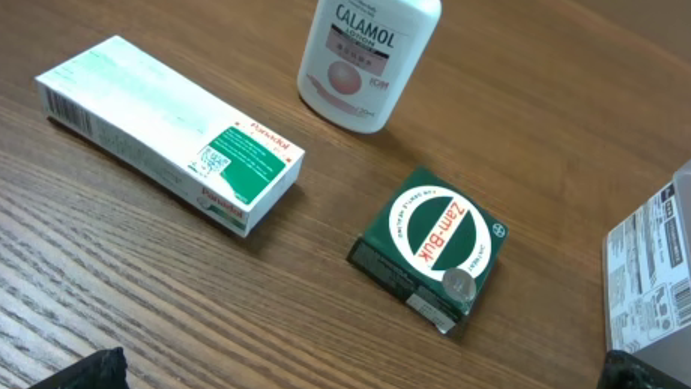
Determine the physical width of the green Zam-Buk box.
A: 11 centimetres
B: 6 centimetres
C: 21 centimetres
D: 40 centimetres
B
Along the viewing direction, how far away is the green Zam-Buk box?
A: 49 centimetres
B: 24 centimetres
B
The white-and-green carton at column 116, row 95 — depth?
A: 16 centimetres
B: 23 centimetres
B
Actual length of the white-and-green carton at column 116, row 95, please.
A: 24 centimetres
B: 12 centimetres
B
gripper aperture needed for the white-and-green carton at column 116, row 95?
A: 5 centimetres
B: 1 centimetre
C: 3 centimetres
A
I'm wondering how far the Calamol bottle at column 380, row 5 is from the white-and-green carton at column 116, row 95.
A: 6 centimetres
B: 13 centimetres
B
